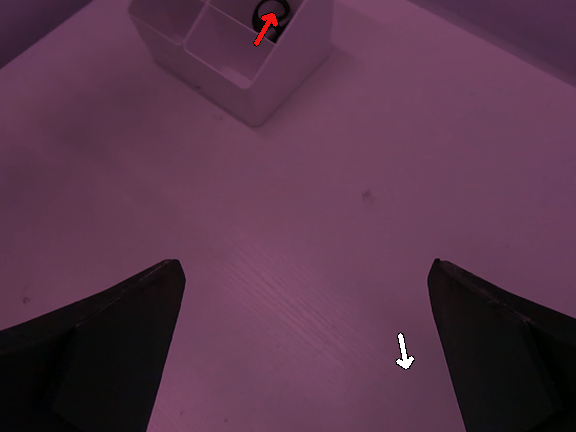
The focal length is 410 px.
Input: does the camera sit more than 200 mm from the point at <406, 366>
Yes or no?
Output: Yes.
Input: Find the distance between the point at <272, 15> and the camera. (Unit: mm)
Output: 427 mm.
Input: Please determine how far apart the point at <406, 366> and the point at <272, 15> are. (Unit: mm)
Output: 368 mm.
